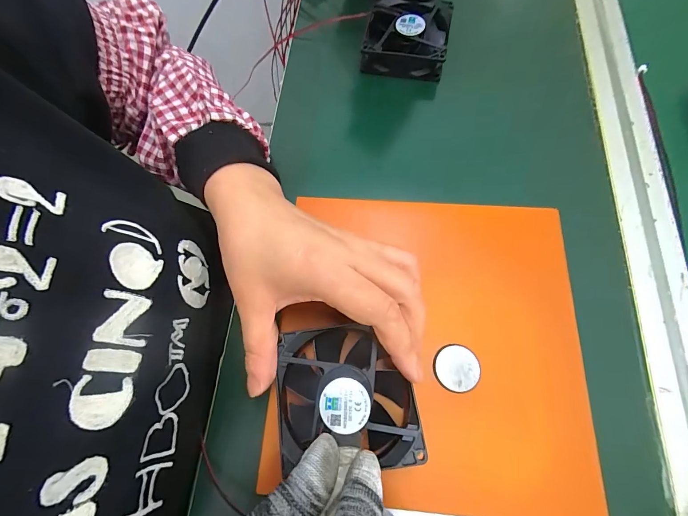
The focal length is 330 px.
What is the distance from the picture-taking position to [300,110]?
597 millimetres

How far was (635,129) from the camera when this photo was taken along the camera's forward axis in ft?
0.970

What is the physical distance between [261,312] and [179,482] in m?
0.110

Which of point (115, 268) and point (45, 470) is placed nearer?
point (45, 470)

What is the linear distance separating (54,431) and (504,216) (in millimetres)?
289

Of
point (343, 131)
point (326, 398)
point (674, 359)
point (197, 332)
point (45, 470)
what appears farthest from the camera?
point (343, 131)

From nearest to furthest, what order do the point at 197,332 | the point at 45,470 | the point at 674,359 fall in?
the point at 45,470
the point at 197,332
the point at 674,359

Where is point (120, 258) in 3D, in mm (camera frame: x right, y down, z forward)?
(-116, 0, 170)

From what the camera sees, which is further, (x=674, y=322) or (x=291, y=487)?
(x=674, y=322)

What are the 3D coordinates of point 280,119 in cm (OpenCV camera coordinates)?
(-12.2, -26.7, 62.3)

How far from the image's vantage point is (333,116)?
58.7cm

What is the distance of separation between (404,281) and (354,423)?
0.082 m

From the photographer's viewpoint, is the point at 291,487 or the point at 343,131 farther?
the point at 343,131

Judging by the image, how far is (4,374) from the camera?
13.6cm

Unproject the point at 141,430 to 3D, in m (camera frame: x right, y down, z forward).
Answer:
(-0.103, 0.087, 0.168)

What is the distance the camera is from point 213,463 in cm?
21.9

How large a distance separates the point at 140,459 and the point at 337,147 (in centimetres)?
57.9

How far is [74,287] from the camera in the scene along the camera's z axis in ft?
0.496

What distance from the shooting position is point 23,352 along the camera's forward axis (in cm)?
14.0

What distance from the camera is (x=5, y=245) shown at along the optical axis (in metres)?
0.132

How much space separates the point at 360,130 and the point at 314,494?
55.6cm

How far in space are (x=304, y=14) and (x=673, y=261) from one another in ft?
1.494

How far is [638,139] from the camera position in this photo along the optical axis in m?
0.293
